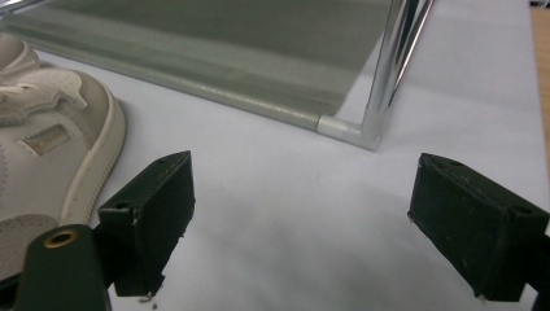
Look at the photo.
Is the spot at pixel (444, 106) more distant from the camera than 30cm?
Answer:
No
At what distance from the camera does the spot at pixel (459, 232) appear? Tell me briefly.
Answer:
About 7.6cm from the camera.
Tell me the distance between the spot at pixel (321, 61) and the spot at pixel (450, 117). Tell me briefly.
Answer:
Approximately 10.6cm.
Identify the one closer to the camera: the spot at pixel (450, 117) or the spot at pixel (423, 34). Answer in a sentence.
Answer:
That's the spot at pixel (450, 117).
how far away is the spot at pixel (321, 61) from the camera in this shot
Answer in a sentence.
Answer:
It's about 23.3cm away.
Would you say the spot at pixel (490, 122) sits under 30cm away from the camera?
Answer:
Yes
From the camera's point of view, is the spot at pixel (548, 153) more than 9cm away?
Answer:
Yes
